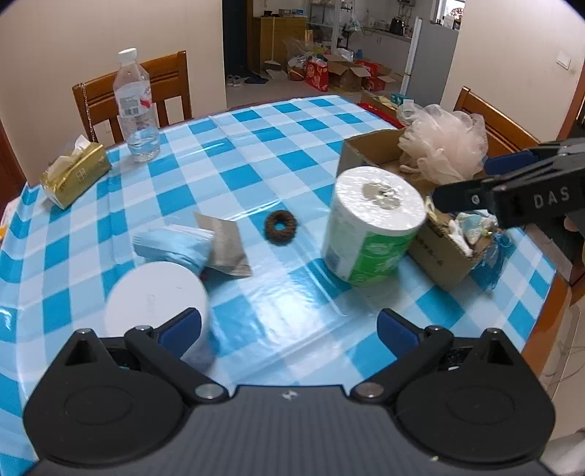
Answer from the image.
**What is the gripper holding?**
Nothing, it's empty.

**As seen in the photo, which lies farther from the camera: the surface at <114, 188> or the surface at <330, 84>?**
The surface at <330, 84>

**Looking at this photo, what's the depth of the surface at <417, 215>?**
Approximately 0.253 meters

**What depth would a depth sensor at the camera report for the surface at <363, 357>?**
Approximately 0.258 meters

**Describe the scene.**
A table with a blue and white checked cloth holds a clear bottle, a tissue pack, two cylindrical containers, a few small packets, a small dark round object and a cardboard box of crumpled plastic. A black gripper is in the foreground, and part of another black device reaches in from the right. Behind the table are wooden chairs and a doorway to a room with boxes on the floor.

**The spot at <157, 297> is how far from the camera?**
Approximately 0.211 meters

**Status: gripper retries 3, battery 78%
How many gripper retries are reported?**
The status reports 3 gripper retries.

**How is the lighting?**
The scene is bright and evenly lit, with the tabletop clearly visible.

